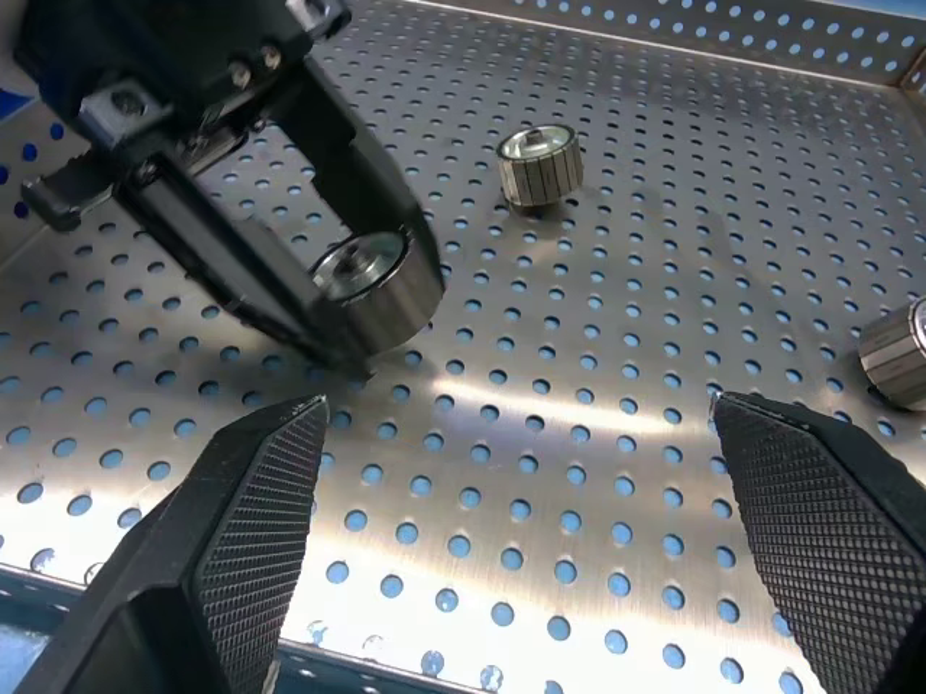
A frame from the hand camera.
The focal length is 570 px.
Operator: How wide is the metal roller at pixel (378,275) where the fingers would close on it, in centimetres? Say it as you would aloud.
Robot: three centimetres
